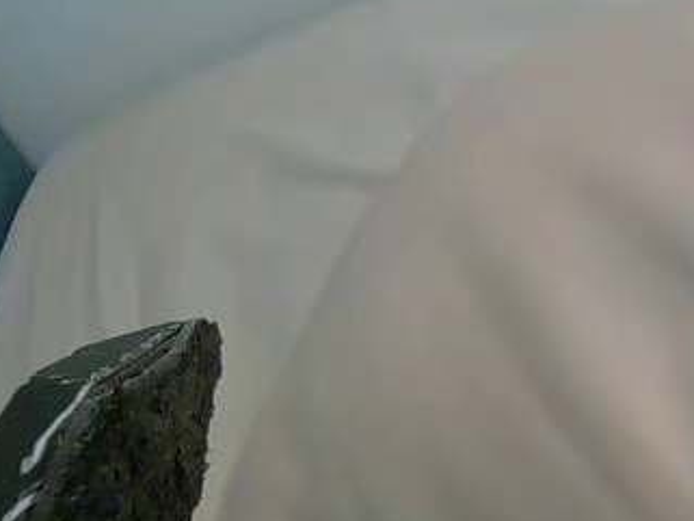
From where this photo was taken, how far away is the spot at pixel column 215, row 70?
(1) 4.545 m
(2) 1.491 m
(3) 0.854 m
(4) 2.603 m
3
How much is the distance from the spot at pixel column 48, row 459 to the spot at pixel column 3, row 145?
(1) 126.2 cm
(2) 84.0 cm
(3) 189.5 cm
2
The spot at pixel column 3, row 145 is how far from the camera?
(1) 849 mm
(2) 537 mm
1
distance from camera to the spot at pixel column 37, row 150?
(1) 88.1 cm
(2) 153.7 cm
1
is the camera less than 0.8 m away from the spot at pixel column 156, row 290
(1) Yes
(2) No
1
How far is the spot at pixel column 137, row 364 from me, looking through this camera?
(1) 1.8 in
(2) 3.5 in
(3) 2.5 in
2
